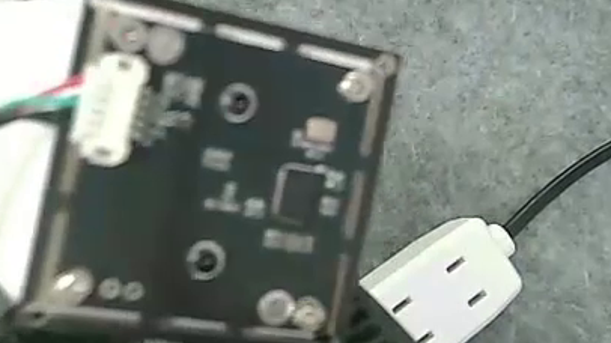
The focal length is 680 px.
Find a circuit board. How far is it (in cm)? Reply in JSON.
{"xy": [217, 158], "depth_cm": 8.4}
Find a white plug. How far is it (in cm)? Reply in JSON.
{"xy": [452, 282], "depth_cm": 21.4}
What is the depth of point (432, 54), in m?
0.244
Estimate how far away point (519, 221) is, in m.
0.238
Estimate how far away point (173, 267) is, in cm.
8.4
